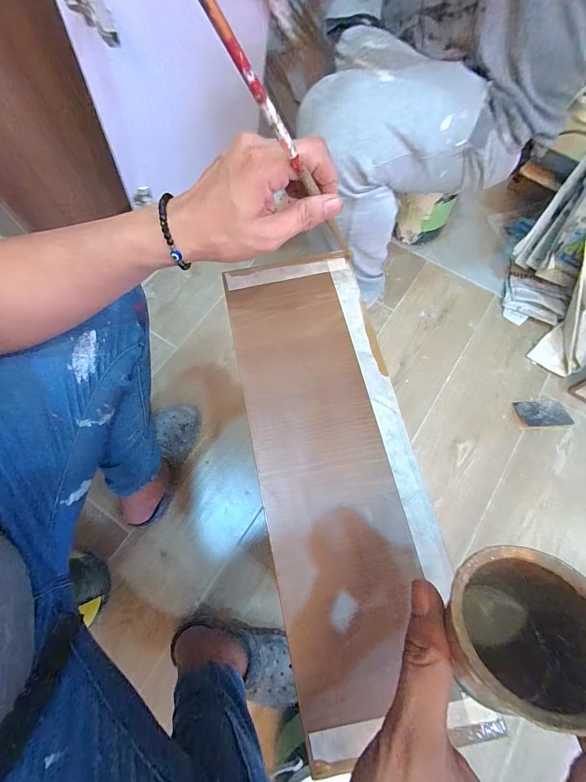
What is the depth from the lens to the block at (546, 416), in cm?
79.9
